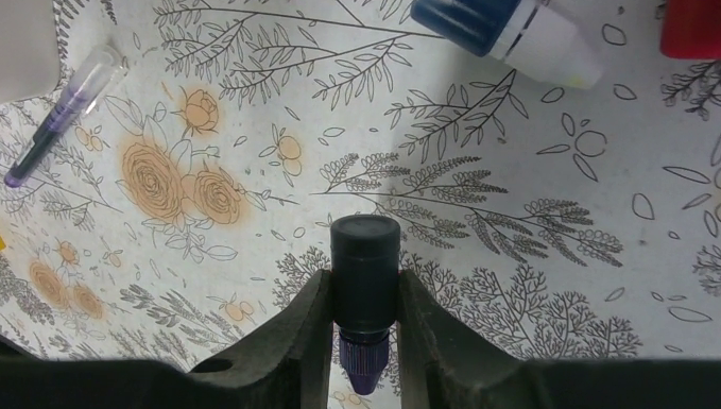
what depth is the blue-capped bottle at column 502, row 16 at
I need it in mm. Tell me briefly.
Depth: 114 mm.
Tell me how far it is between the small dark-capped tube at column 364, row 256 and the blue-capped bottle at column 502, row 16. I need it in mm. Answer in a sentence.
It's about 70 mm.
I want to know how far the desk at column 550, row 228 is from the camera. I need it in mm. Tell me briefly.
Around 147 mm.
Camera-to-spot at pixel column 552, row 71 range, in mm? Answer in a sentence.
I'd say 119 mm.
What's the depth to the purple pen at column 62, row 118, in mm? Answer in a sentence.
It's about 225 mm away.
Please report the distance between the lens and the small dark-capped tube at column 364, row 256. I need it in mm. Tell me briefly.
126 mm.
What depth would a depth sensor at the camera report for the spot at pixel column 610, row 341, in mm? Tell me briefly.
Looks like 153 mm.
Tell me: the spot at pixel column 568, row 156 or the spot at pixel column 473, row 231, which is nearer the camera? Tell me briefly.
Should be the spot at pixel column 568, row 156.
